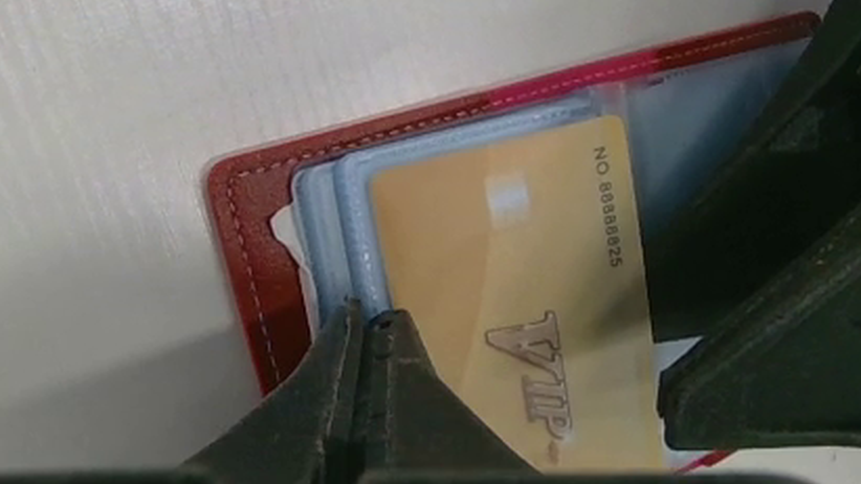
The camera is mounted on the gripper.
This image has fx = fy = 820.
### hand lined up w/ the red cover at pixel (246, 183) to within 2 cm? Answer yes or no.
no

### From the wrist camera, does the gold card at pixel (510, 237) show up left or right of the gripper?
right

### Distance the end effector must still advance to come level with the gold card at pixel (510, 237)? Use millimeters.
14 mm

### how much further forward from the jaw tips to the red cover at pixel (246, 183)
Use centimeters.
1.6 cm

